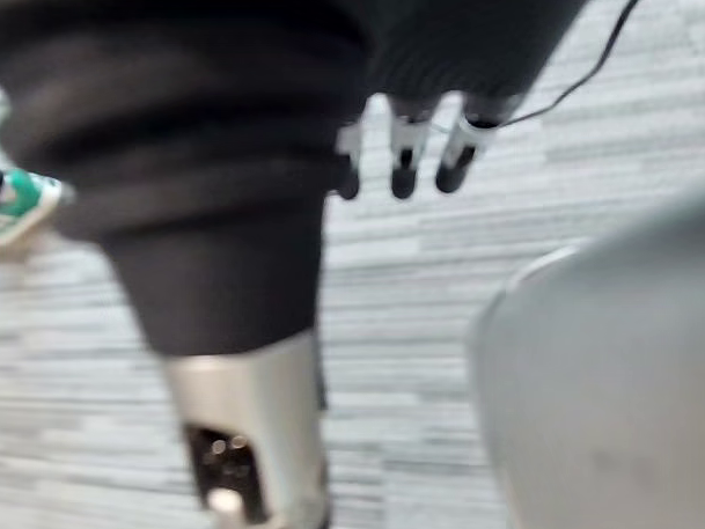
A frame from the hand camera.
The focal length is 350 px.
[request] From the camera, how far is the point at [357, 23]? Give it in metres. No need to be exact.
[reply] about 0.05 m
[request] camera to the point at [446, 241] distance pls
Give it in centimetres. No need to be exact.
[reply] about 62 cm
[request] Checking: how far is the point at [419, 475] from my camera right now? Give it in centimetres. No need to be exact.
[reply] about 52 cm
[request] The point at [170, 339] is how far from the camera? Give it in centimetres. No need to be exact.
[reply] about 7 cm
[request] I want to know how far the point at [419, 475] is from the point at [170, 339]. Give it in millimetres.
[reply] about 557 mm
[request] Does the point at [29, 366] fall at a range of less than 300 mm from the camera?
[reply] no
